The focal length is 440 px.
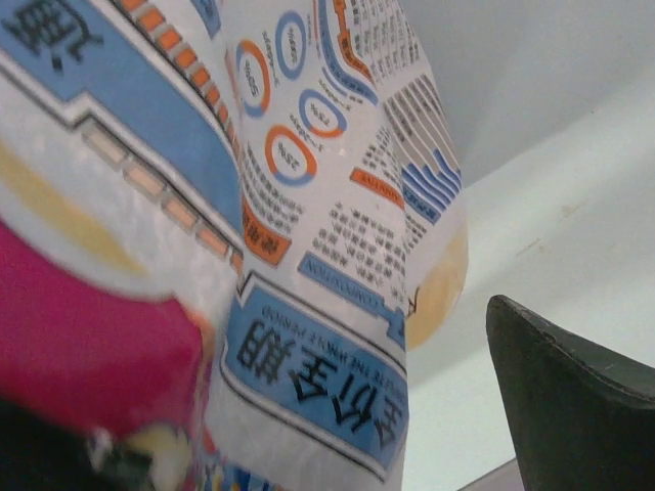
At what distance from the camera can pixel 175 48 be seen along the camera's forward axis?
0.099 m

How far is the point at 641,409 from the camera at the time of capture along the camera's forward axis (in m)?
0.058

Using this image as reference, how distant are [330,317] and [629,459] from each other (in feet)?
0.296

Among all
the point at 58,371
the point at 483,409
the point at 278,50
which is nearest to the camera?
the point at 58,371

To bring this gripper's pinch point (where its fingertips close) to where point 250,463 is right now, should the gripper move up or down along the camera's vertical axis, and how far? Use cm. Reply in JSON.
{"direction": "down", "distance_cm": 4.0}

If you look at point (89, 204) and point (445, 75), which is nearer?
point (89, 204)

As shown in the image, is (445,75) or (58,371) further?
(445,75)

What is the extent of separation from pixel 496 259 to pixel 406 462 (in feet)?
0.891

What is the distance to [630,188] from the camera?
0.363 meters

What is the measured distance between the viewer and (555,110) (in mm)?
333

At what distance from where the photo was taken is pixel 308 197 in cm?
15.6

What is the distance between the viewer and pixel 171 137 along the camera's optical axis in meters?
0.094

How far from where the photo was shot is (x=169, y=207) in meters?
0.091

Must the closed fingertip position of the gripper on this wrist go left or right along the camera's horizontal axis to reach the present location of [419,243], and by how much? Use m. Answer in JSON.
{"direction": "right", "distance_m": 0.033}

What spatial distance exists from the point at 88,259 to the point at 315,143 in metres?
0.111

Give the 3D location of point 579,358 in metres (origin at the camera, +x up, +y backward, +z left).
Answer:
(-0.023, -0.083, -0.050)

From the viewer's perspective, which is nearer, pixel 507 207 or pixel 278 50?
pixel 278 50

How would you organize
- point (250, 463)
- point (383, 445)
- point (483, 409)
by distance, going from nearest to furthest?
point (250, 463)
point (383, 445)
point (483, 409)

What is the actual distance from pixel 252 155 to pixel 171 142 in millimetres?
61

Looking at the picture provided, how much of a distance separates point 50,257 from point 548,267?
1.335 ft

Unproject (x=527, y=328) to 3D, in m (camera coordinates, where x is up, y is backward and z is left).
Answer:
(-0.021, -0.104, -0.049)

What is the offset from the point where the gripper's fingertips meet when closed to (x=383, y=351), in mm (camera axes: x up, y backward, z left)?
(-18, 0, -5)

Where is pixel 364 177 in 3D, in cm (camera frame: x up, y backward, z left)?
(2.7, -17.4, -1.5)

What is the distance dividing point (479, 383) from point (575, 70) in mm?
313

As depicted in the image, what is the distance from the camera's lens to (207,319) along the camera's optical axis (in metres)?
0.091

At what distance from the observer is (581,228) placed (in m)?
0.378

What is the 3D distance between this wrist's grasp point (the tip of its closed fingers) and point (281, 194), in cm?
4.6
